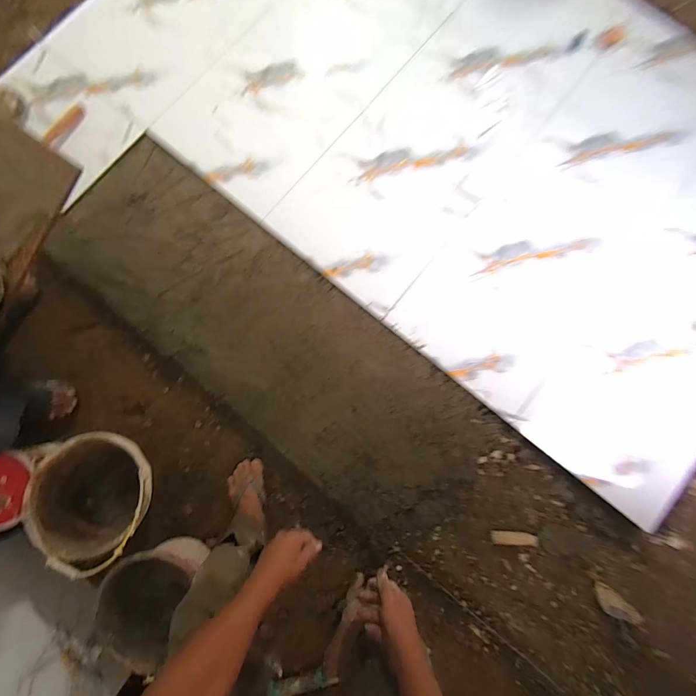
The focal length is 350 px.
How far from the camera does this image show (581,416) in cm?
132.4

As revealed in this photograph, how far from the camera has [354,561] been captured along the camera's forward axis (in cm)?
106.7

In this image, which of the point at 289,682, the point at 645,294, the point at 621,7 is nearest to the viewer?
the point at 289,682

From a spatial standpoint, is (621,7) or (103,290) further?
(621,7)

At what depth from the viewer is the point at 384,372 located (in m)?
1.10

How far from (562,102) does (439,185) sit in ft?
1.68

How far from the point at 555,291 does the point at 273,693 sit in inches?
57.32

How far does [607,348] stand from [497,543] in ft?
2.32

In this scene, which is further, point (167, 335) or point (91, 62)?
point (91, 62)

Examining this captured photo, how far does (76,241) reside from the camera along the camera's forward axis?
1059 millimetres

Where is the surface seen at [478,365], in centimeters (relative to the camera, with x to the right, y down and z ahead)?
(41.2, 5.7, 114.6)

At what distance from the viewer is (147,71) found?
1.19m

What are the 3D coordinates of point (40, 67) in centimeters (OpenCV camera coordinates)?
(-106.6, -97.0, 116.7)

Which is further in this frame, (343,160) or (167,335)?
(343,160)

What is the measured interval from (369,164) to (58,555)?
1.39 metres

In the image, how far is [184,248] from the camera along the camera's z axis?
1075 mm

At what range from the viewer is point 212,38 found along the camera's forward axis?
119.9cm

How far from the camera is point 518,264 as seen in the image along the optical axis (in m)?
1.17

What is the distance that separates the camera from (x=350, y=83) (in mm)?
1186

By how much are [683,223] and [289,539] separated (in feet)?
5.23

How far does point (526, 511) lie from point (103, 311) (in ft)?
4.73

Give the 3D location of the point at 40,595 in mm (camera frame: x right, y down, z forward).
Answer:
(-785, 630, 870)

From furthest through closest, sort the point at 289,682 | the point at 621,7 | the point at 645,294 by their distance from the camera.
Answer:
the point at 621,7, the point at 645,294, the point at 289,682
